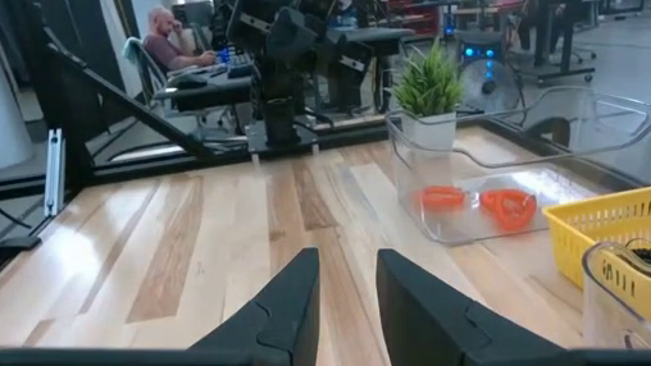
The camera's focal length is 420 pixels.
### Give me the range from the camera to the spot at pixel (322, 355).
305 mm.

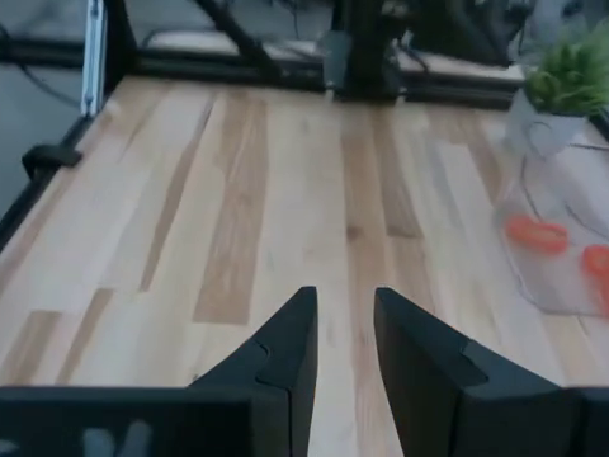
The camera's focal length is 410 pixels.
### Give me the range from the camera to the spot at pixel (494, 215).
465 mm.

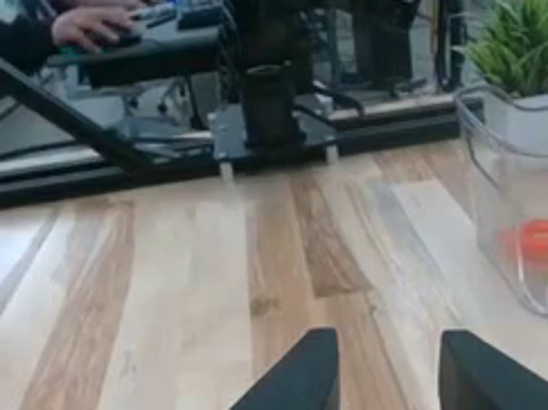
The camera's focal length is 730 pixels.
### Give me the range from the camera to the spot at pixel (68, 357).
461 mm.

